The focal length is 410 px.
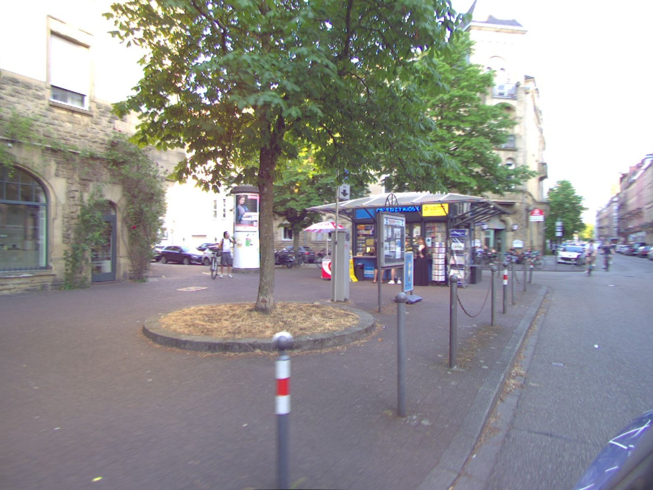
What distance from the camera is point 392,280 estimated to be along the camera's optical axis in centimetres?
1412

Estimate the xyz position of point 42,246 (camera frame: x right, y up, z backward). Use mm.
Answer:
(-8591, -30, -11673)

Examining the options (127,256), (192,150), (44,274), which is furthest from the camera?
(127,256)

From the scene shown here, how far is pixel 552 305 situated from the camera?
10277 mm

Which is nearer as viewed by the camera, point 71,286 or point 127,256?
point 71,286

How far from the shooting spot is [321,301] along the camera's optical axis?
32.2ft

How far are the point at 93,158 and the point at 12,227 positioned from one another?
527 centimetres

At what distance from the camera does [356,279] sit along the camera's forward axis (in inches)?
587

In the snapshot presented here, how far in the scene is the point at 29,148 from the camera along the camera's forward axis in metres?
10.2

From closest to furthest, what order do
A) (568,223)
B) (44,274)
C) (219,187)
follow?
(219,187) → (44,274) → (568,223)

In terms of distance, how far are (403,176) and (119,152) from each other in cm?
979

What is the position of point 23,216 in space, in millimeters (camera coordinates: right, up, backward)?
(-11508, 1031, -14615)

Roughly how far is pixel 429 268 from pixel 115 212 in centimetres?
1069

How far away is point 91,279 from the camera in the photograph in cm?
1246

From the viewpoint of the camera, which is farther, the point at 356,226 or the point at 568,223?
the point at 568,223

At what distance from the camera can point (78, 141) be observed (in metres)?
11.9

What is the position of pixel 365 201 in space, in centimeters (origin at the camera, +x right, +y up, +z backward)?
(134, 144, -1408)

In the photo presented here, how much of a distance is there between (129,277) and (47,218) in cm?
312

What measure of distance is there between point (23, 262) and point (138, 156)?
17.1 ft

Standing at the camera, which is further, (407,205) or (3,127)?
(407,205)

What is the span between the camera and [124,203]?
524 inches

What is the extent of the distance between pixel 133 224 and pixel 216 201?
3256cm

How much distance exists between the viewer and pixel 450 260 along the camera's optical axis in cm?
1327
